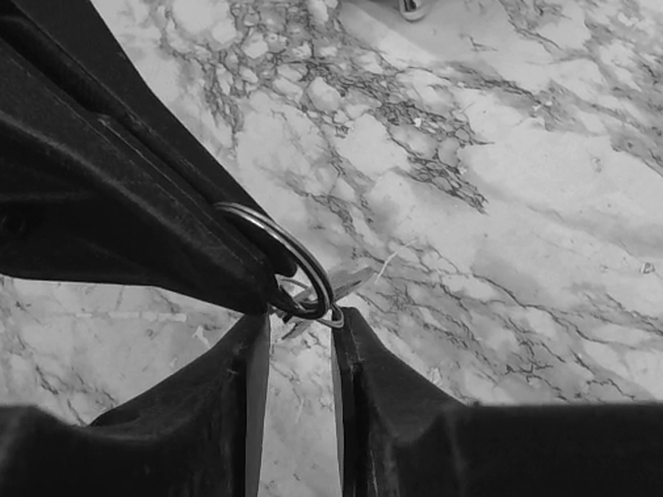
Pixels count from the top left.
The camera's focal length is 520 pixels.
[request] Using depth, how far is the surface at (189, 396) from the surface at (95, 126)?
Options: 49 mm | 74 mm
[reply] 49 mm
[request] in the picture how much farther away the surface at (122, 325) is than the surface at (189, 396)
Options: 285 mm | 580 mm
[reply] 285 mm
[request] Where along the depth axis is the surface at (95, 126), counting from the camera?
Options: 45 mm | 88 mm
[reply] 88 mm
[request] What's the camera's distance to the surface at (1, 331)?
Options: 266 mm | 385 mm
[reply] 385 mm
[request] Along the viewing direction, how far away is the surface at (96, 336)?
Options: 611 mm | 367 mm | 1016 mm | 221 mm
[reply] 367 mm
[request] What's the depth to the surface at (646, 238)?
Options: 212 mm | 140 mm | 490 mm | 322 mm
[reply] 322 mm
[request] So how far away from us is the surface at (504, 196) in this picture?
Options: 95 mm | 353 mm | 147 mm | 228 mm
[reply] 353 mm
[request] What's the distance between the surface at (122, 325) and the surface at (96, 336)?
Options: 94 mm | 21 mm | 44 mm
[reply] 21 mm
